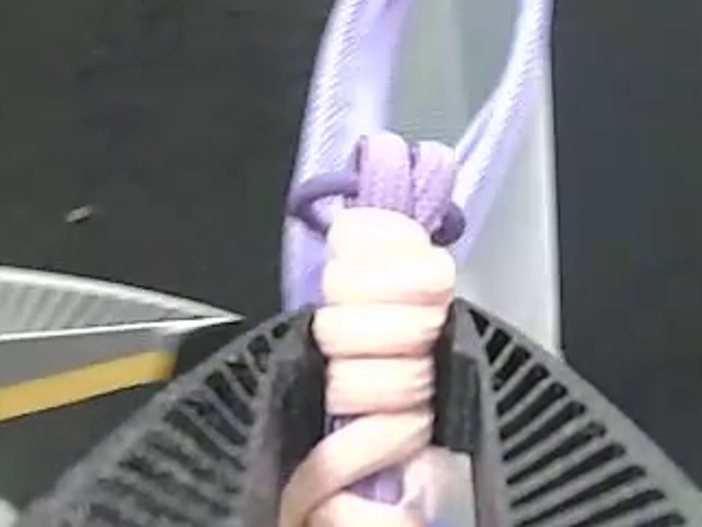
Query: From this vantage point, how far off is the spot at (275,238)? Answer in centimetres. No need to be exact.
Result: It's about 38 centimetres away.
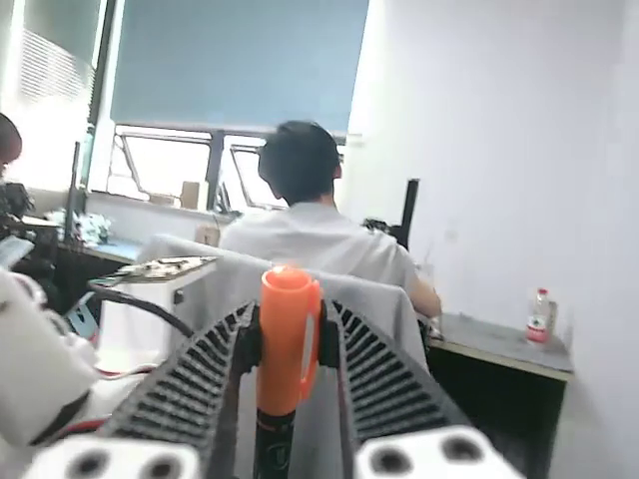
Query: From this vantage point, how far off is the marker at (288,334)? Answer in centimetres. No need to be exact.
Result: It's about 13 centimetres away.
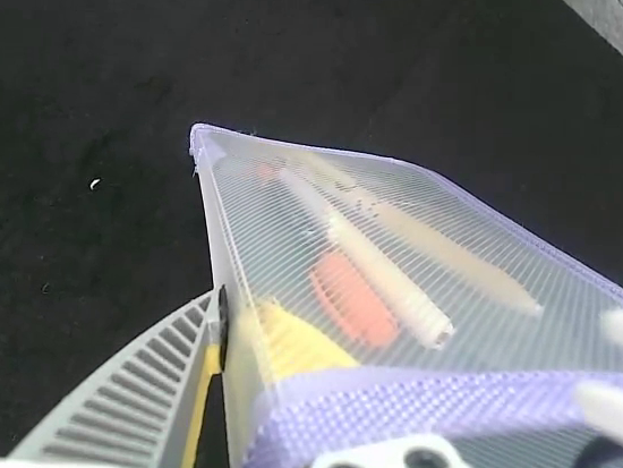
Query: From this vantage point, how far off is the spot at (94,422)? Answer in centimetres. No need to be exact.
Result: It's about 9 centimetres away.
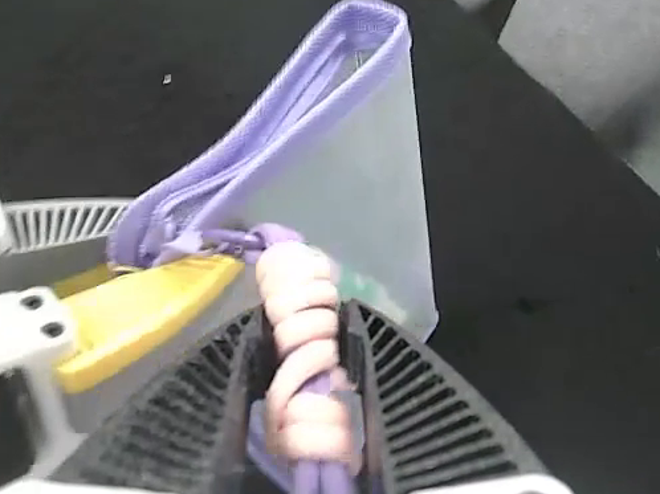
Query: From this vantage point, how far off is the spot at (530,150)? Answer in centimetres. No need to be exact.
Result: It's about 43 centimetres away.
